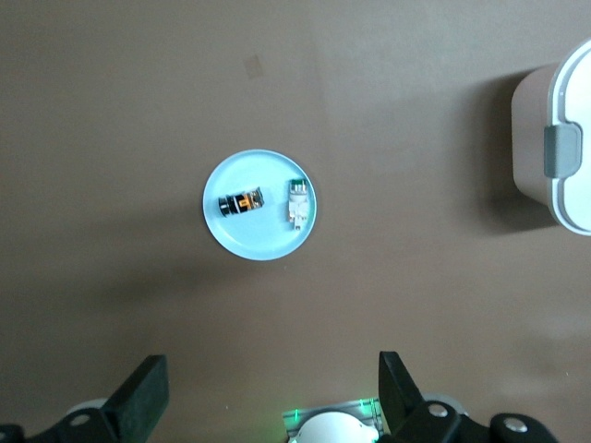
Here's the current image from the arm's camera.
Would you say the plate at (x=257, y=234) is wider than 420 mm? no
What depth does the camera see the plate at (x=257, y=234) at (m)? Close to 0.613 m.
